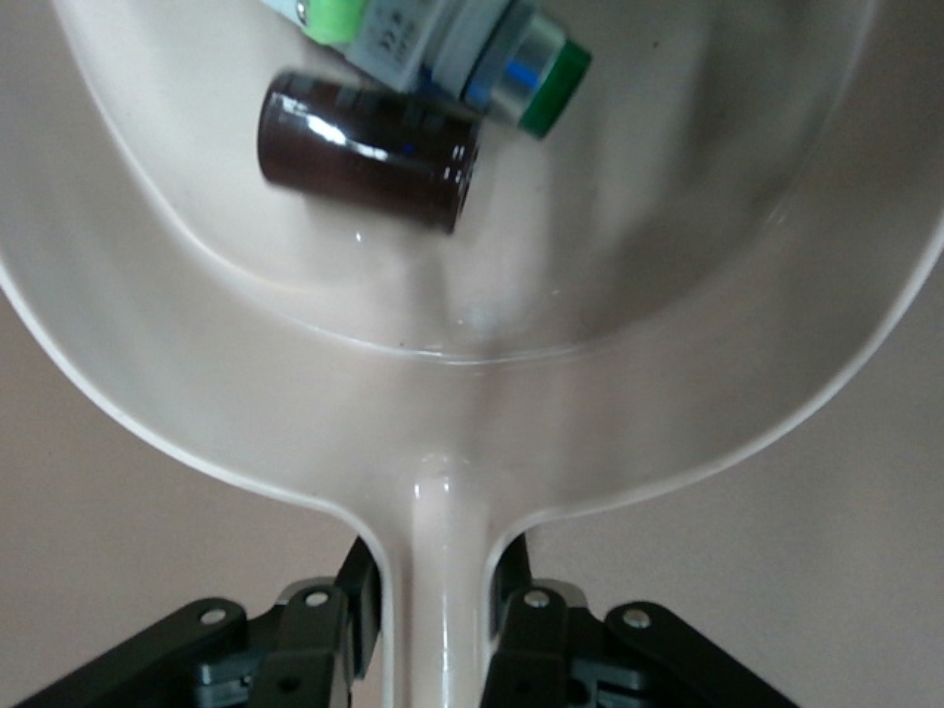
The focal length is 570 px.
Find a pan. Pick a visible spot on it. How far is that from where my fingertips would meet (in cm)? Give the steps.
Where the fingertips would meet: at (440, 576), depth ~ 16.4 cm
Pan: at (443, 397), depth ~ 18.2 cm
Ahead = object depth - fingertip depth = 18.2 - 16.4 = 1.8 cm
Right of the fingertips ~ 0.0 cm
Down from the fingertips ~ -5.0 cm
Straight-line distance = sqrt(ahead**2 + right**2 + down**2) = sqrt(1.8**2 + 0.0**2 + (-5.0)**2) = 5.3 cm
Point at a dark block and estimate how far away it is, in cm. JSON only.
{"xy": [369, 151], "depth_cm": 15.6}
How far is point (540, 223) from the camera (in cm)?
17.8
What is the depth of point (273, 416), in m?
0.16
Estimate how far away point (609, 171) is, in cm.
17.1
